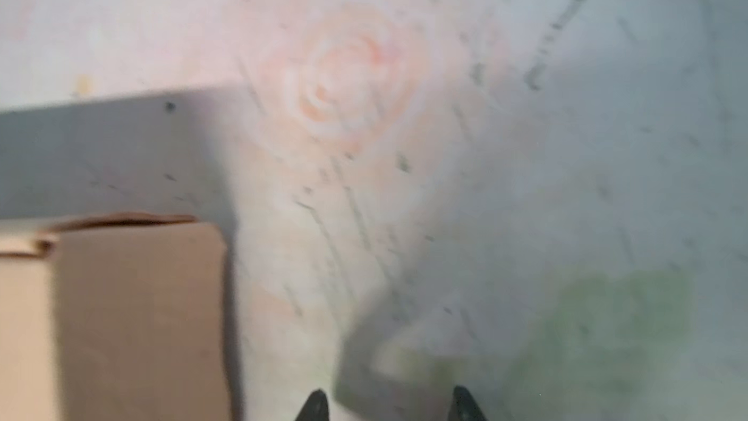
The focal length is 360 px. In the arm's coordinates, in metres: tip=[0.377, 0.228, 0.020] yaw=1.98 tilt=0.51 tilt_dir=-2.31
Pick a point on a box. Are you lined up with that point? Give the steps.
Box: pixel (31, 368)
Spot straight below the gripper: (385, 396)
Gap right in the picture ≈ -0.057 m
Gap up in the picture ≈ 0.022 m
Picture right, in the arm's axes = (cos(yaw), sin(yaw)) = (cos(1.98), sin(1.98)) = (-0.398, 0.917)
Picture up, in the arm's axes = (-sin(yaw), cos(yaw)) = (-0.917, -0.398)
Move = gap right × picture right + gap up × picture up = -0.057 × (-0.398, 0.917) + 0.022 × (-0.917, -0.398) = (0.003, -0.061) m
Target = tip + move = (0.377, 0.228) + (0.003, -0.061) = (0.380, 0.167) m
Distance to move = √(0.003² + (-0.061)²) = 0.061 m
Lined up (within 0.02 m)? 0.061 ≥ 0.02, so no
